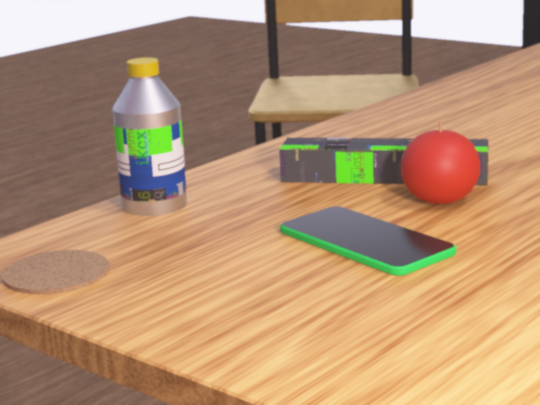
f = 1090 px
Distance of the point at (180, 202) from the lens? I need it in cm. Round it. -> ~109 centimetres
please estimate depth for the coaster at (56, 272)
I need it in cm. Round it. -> ~94 centimetres
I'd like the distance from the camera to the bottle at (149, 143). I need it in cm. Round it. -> ~106 centimetres
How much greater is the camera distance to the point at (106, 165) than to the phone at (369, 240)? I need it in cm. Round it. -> ~305 centimetres
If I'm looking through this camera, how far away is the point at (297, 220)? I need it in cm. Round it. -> ~102 centimetres
